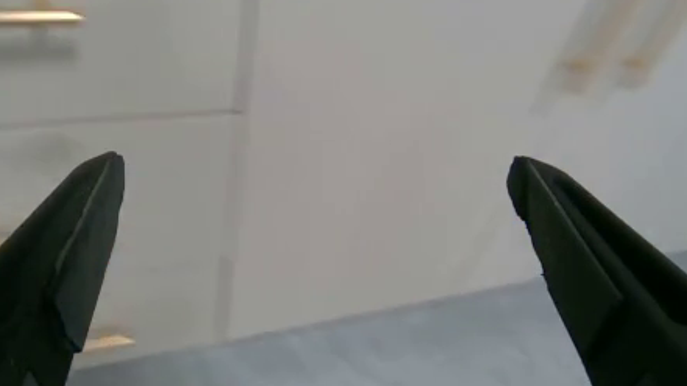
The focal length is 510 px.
Tell me the distance from the viewpoint to the spot at pixel 150,112. In m, please. 0.489
What's the z-distance of the spot at pixel 419,84 from the camera, in m? 0.614
Which sits in front relative to the camera, the spot at pixel 298,108 or the spot at pixel 334,333? spot at pixel 298,108
Looking at this photo, what's the depth of the spot at pixel 320,354, in m? 1.008
which is deeper the spot at pixel 513,35 or the spot at pixel 158,336 spot at pixel 158,336
